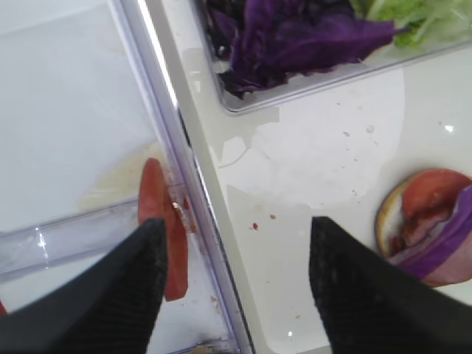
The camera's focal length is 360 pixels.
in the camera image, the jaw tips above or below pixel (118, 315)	above
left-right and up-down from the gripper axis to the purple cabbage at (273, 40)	right by 21 millimeters / up by 58 millimeters
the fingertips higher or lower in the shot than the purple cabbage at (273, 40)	lower
